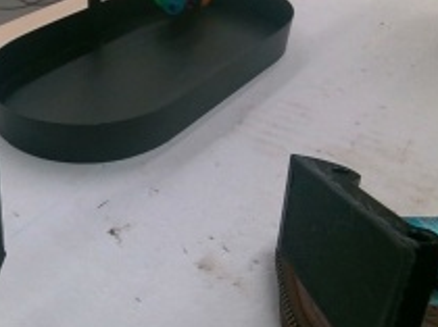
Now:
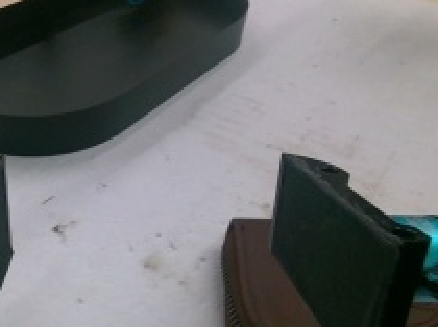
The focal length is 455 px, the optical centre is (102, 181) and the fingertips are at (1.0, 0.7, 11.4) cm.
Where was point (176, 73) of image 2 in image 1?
[222, 81]
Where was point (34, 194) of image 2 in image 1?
[89, 199]
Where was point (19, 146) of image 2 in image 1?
[72, 153]
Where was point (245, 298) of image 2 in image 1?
[301, 299]
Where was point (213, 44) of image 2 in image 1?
[258, 52]
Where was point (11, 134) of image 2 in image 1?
[64, 141]
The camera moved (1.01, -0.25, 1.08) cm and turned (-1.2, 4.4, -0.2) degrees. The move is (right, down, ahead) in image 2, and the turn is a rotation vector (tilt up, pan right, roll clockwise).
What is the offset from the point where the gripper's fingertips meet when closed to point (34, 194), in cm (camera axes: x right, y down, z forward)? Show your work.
In image 1: (89, 199)
Lens distortion: small
Without the rotation = (89, 199) rotated by (1.2, -4.4, 0.2) degrees = (54, 189)
Parallax in x = 54 - 34 = 20 px
Pixels from centre = 54 - 102 = -48 px
Depth = (focal length * move right - pixels from centre * move ahead) / parallax = (455 * 1.01 - (-48) * 1.08) / 20 = (459.55 - (-51.84)) / 20 = 511.39 / 20 = 25.6 cm
Right of the camera = (x - centre x) * depth / focal length = (34 - 102) * 25.6 / 455 = -3.8 cm
Down from the camera = (y - centre y) * depth / focal length = (194 - 181) * 25.6 / 455 = 0.7 cm
From the fingertips = (right, down, depth) - fingertips = (-3.8, 0.7, 25.6) - (1.0, 0.7, 11.4) = (-4.8, 0.0, 14.2) cm
Between the fingers? no
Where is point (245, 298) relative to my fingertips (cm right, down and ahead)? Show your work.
In image 1: (301, 299)
Lens distortion: small, but the shift is too small to rely on once the turn is undone
Depth by eye ~ 17.6 cm
Right of the camera = (x - centre x) * depth / focal length = (245 - 102) * 17.6 / 455 = 5.5 cm
Down from the camera = (y - centre y) * depth / focal length = (298 - 181) * 17.6 / 455 = 4.5 cm
From the fingertips = (right, down, depth) - fingertips = (5.5, 4.5, 17.6) - (1.0, 0.7, 11.4) = (4.5, 3.8, 6.2) cm
Between the fingers? no
